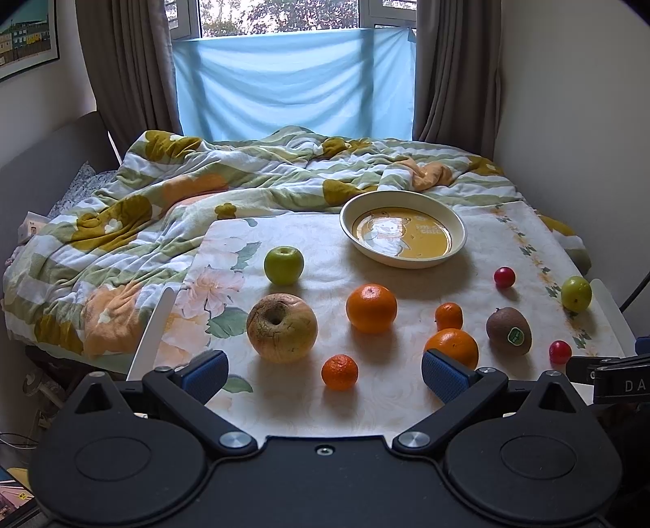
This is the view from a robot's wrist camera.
Euclidean distance the small mandarin @ (339, 372) to the big orange @ (371, 308)	3.1 in
Euclidean distance the bench @ (309, 232) to the green apple @ (283, 265)	5.2 in
Euclidean distance the wrinkly apple @ (281, 327) to the spot at pixel (447, 257)	9.4 in
Euclidean distance the spot at pixel (276, 72) to the plate @ (457, 228)	55.3 in
Euclidean distance the spot at pixel (237, 52) to the spot at pixel (198, 298)	58.9 in
